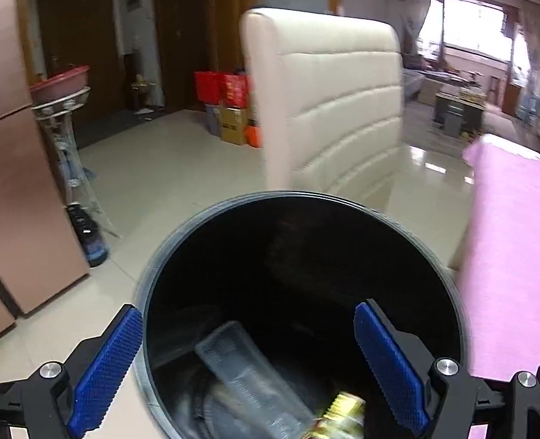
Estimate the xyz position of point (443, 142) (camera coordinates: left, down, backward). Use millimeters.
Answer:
(-1711, -750, -2671)

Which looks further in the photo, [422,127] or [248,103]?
[422,127]

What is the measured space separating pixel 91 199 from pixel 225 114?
4.575 feet

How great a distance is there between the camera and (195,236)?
0.697 feet

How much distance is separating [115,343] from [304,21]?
36.7 centimetres

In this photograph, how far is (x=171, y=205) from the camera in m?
1.773

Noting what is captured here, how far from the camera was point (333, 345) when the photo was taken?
0.977 ft

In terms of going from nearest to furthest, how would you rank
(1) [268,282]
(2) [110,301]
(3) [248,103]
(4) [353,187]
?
1. (1) [268,282]
2. (4) [353,187]
3. (2) [110,301]
4. (3) [248,103]

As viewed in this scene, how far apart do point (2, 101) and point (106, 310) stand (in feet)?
2.963

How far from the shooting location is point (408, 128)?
2.975m

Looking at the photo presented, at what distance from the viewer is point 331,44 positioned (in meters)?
0.359

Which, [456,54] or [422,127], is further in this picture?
[456,54]

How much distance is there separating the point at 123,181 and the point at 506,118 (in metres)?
5.364

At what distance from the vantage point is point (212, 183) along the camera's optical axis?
6.504 feet

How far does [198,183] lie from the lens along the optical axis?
1.982 metres

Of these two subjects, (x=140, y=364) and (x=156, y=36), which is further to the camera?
(x=156, y=36)

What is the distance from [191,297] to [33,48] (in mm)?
3862

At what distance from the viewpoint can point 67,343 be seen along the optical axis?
95.7 cm

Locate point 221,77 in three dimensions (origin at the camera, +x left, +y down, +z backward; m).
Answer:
(0.381, -1.160, -2.354)

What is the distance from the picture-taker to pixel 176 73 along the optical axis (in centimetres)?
320.9

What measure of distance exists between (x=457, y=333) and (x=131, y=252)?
148.0 cm

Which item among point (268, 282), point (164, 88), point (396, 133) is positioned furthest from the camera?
point (164, 88)

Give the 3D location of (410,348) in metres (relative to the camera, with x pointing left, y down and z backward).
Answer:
(-0.042, 0.038, -0.081)
